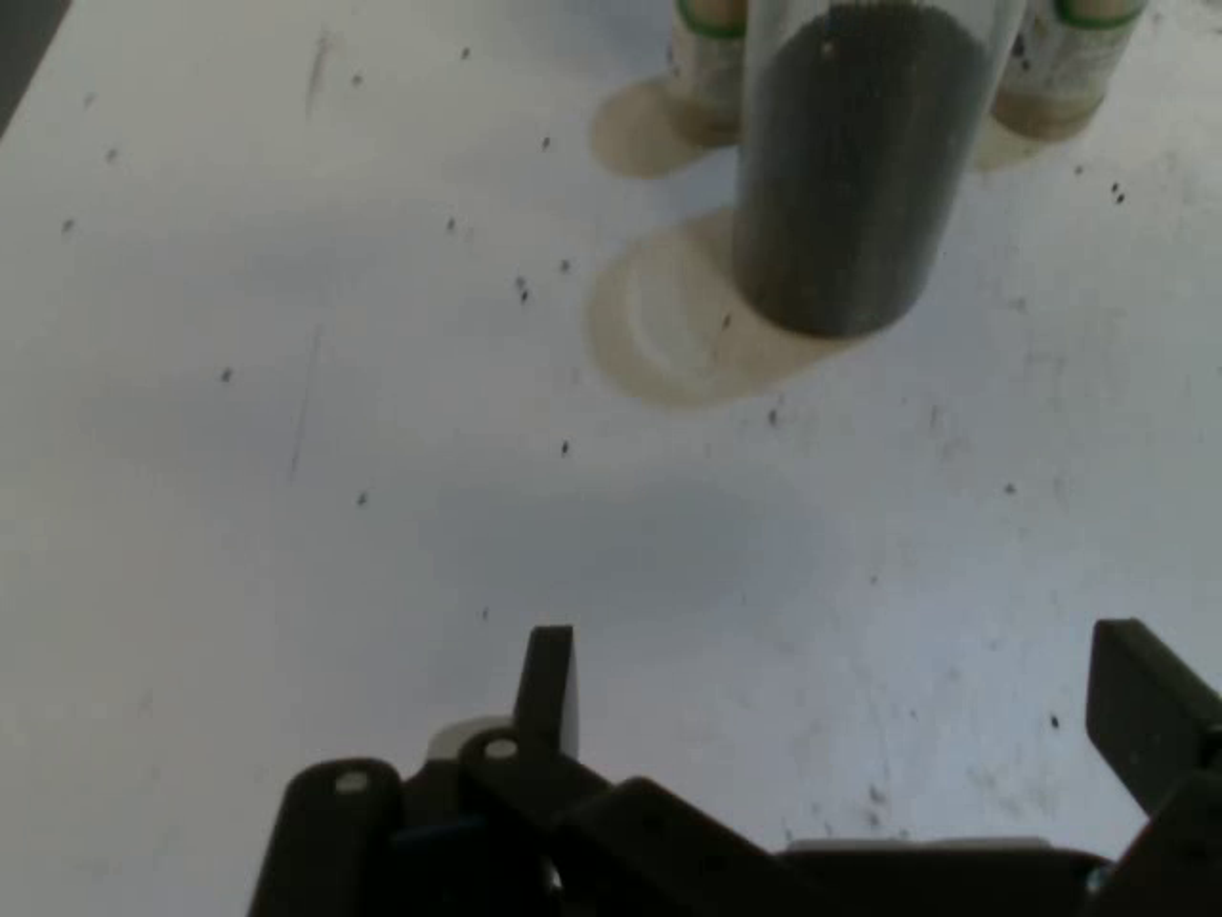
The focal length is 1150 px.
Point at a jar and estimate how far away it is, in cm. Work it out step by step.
Location: (852, 172)
Endpoints: (739, 157), (964, 171)
Apparent size = √((964 - 739)² + (171 - 157)²) = 225 px
True size ≈ 6.1 cm
Distance = focal length · true size / apparent size = 1150 · 6.1 / 225 = 31.2 cm
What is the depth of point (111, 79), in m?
0.442
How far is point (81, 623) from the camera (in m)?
0.360
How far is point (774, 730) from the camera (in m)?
0.331
